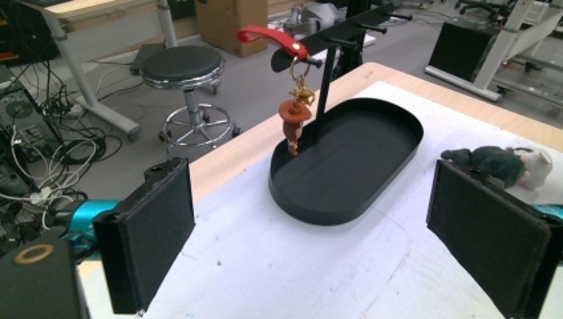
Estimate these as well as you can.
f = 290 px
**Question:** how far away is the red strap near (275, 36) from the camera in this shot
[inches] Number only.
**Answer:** 11.7

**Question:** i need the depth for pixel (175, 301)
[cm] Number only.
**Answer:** 29.3

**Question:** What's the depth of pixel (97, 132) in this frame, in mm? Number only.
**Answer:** 1476

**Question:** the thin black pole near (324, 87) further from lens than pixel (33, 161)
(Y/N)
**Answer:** N

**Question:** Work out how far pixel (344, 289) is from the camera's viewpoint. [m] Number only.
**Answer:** 0.307

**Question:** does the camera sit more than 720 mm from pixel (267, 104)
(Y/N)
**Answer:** Y

